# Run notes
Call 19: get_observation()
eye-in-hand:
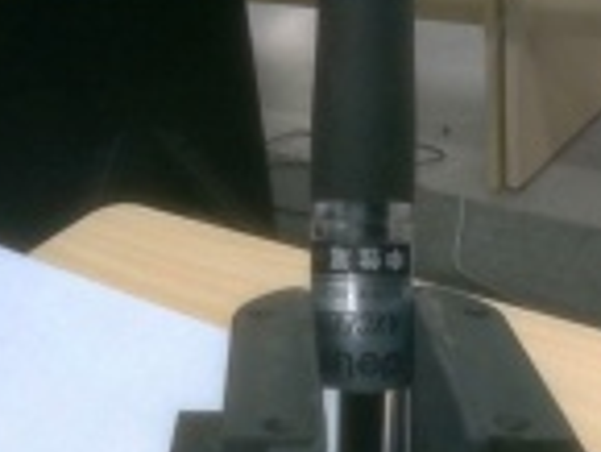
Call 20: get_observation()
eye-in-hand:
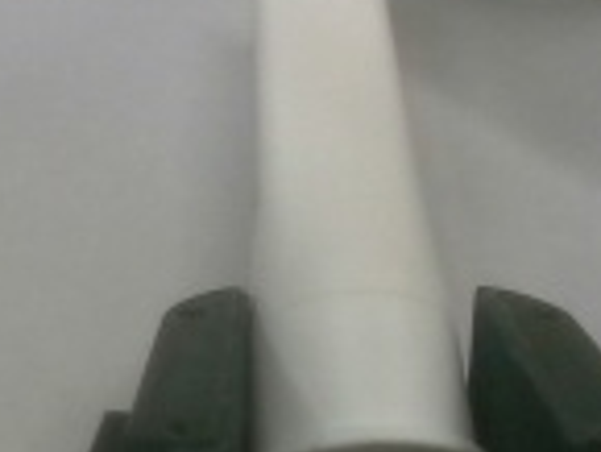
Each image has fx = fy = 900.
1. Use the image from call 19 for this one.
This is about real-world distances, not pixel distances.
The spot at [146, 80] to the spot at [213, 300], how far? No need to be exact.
~0.8 meters
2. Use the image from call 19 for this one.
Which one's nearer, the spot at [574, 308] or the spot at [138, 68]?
The spot at [138, 68]
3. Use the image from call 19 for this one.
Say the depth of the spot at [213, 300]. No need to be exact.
~0.5 meters
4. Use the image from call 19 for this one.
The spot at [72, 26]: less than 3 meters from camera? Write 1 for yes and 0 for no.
1
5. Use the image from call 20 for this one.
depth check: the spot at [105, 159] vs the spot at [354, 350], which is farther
The spot at [105, 159]
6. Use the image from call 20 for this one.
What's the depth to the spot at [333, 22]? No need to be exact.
~0.1 meters
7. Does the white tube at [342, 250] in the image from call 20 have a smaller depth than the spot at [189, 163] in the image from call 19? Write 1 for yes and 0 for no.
1
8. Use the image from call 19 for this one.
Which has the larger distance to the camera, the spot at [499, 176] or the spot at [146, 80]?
The spot at [499, 176]
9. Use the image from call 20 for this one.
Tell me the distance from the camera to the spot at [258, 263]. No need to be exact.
~0.1 meters
